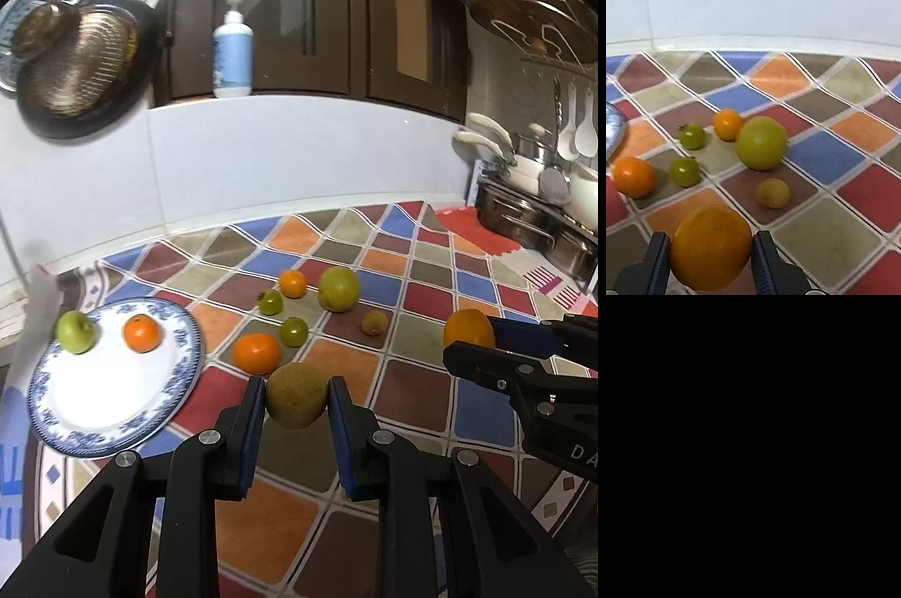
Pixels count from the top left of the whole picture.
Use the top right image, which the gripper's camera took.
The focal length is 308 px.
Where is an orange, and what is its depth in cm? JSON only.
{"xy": [711, 248], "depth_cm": 10.6}
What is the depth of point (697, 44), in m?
0.460
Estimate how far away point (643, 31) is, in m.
0.463
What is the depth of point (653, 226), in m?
0.255
